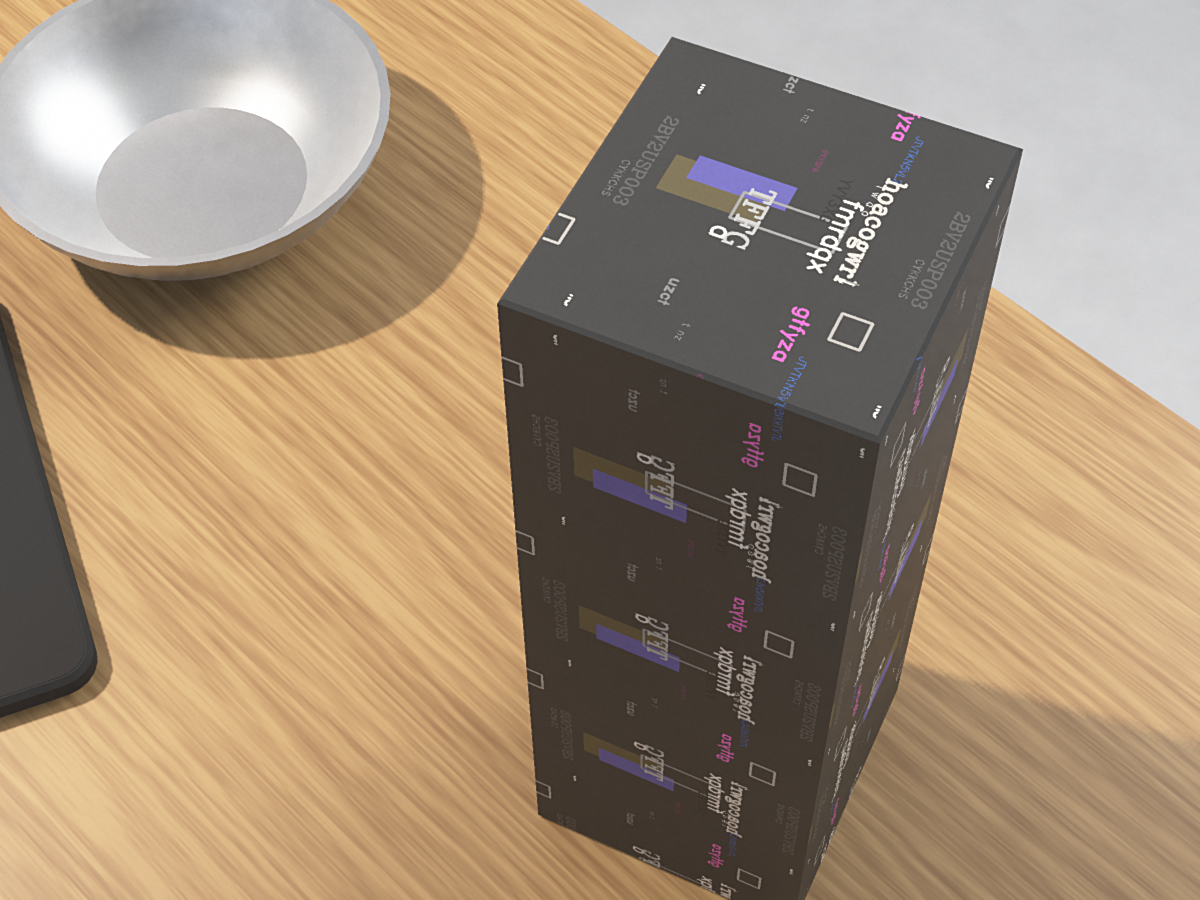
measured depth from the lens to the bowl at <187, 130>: 639 millimeters
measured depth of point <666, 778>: 452 millimeters
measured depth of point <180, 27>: 641 millimeters
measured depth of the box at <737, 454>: 341 millimeters
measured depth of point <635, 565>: 385 millimeters
